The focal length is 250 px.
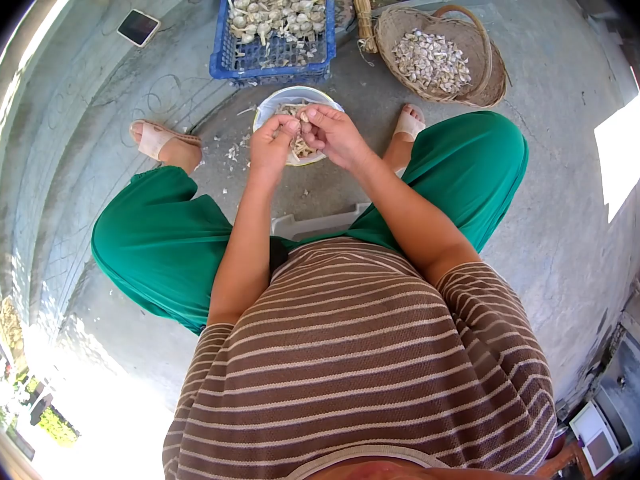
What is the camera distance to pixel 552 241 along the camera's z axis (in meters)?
0.86

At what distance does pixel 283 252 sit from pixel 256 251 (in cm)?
7.3

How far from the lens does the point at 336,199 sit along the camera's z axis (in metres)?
0.80

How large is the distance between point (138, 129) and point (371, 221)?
64.0 cm

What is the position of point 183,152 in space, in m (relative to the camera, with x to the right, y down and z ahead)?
(-0.363, -0.238, 0.557)

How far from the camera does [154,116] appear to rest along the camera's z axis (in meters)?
0.55

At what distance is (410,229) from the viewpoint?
354 millimetres

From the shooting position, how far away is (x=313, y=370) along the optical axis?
0.619ft

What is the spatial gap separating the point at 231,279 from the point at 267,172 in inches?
6.50

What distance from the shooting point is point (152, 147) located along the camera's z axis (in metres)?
0.53

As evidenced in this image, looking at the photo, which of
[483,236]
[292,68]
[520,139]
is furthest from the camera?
[292,68]

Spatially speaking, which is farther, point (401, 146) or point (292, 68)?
point (401, 146)

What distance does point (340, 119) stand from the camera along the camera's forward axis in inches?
13.83

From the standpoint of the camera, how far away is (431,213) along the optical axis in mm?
343

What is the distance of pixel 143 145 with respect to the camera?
51.6cm

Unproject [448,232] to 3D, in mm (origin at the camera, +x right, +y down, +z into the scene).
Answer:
(189, -13, 331)

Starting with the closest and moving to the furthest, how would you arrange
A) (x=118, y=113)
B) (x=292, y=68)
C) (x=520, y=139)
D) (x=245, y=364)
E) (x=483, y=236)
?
(x=245, y=364), (x=520, y=139), (x=483, y=236), (x=292, y=68), (x=118, y=113)

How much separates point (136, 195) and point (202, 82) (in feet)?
1.49

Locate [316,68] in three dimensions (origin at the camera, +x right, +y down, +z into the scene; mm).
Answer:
(-7, -354, 419)

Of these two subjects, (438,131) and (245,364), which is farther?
(438,131)

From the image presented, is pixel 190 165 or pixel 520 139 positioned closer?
pixel 520 139

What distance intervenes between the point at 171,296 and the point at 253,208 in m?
0.18

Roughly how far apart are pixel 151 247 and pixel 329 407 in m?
0.29
